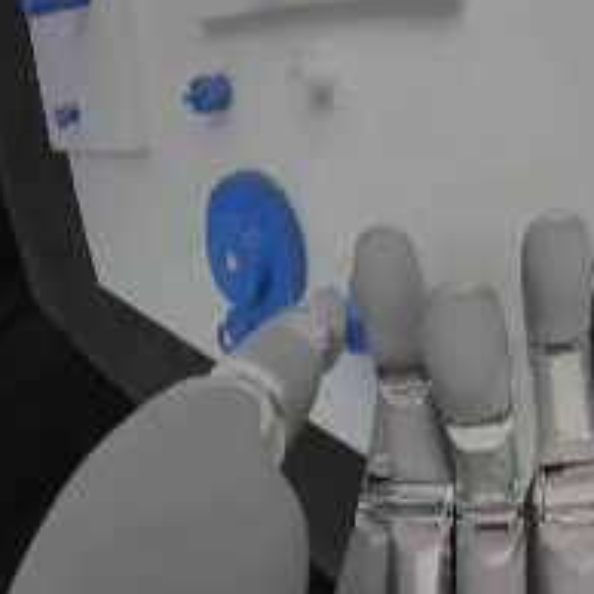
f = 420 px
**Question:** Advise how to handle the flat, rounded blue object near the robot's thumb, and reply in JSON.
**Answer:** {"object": "flat, rounded blue object", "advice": "Grip it gently by its edges and lift it slowly, keeping the fingers clear of the surface underneath."}

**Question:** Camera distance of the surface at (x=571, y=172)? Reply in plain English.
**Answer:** The surface at (x=571, y=172) has a depth from the camera of 108mm.

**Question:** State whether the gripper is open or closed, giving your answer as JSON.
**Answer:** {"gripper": "open"}

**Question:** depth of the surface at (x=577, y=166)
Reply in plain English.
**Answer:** The image puts the surface at (x=577, y=166) at a depth of 106mm.

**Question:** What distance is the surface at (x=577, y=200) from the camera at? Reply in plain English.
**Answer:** The distance from the camera to the surface at (x=577, y=200) comes out to 109mm.

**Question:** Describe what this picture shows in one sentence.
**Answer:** A grey robotic hand reaches over a pale surface with several blue objects on it, including a flat, rounded one near its thumb.

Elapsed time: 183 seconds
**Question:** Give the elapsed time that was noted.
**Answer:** 183 seconds

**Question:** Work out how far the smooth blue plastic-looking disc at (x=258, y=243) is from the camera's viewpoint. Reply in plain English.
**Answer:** The z-distance from the camera to the smooth blue plastic-looking disc at (x=258, y=243) is 180mm.

